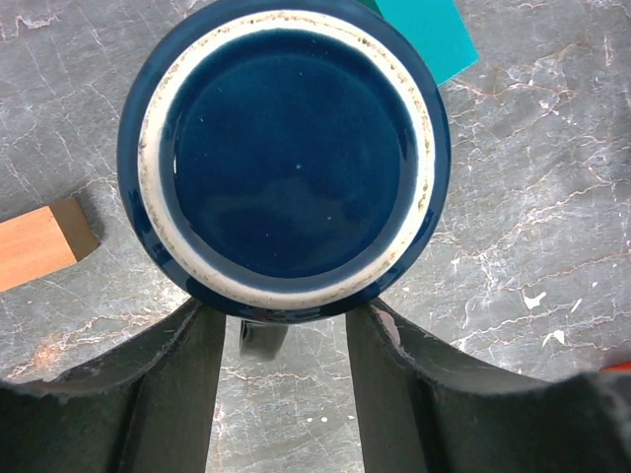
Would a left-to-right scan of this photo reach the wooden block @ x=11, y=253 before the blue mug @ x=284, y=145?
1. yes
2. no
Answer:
1
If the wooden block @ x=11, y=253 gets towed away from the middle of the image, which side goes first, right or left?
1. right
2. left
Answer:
2
